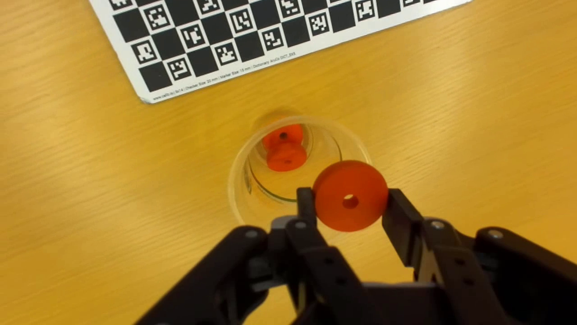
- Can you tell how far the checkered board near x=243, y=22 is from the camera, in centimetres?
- 26.1 cm
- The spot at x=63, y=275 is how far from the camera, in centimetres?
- 33.1 cm
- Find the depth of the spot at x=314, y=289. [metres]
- 0.088 m
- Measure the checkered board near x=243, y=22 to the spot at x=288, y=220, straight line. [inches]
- 7.5 in
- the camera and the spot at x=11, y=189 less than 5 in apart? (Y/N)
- N
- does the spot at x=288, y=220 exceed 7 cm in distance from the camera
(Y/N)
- Y
